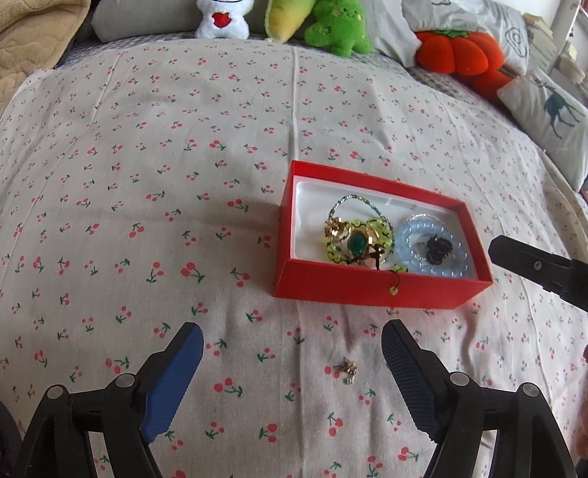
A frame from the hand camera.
distance from camera to the surface at x=344, y=195 (mm) ... 219
the surface at x=292, y=450 distance to camera (mm) ... 140
depth reading for the surface at x=67, y=305 (mm) ... 154
